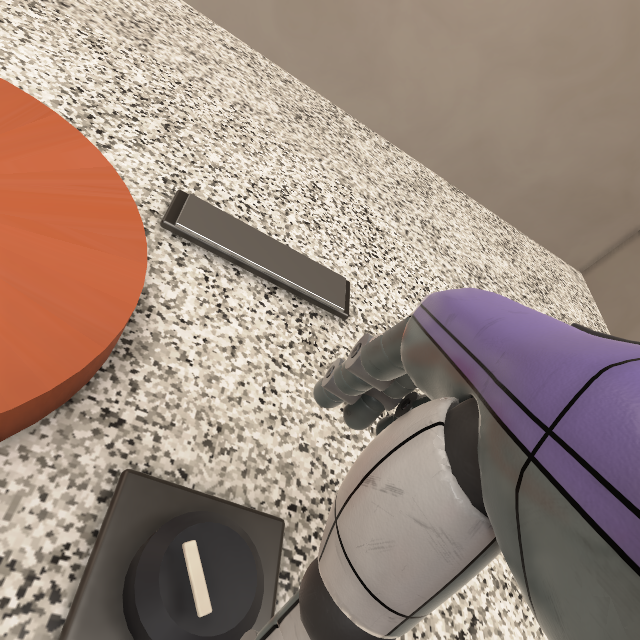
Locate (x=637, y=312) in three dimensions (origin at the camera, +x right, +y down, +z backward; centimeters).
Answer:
(136.8, -3.2, -213.6)

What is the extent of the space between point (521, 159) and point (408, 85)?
1.935 ft

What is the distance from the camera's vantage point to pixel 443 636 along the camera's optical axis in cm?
31.8

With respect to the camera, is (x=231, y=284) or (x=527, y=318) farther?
(x=231, y=284)

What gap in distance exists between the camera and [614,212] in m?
2.25

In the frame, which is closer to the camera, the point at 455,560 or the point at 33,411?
the point at 455,560

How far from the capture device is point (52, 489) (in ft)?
0.80

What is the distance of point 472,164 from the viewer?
7.015ft

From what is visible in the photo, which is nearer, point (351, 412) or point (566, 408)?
point (566, 408)

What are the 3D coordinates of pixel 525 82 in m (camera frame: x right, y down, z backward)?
(0.784, -0.906, -1.891)

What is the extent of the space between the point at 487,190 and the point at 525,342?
7.626 feet

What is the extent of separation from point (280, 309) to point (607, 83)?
2.04m

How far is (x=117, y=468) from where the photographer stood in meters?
0.27

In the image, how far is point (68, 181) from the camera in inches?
12.63

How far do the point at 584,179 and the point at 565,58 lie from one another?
1.774 feet

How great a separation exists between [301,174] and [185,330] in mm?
293

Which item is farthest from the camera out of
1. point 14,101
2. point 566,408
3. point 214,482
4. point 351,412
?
point 14,101

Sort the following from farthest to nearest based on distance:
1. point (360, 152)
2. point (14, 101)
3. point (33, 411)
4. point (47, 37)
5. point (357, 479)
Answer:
point (360, 152) > point (47, 37) > point (14, 101) > point (33, 411) > point (357, 479)

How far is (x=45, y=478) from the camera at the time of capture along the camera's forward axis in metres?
0.25

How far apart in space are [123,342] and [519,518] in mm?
291

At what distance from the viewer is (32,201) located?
0.30 m

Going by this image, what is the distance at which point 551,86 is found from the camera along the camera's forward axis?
1895 mm

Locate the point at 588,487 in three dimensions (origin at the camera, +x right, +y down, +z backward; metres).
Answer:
(0.032, 0.020, -0.059)
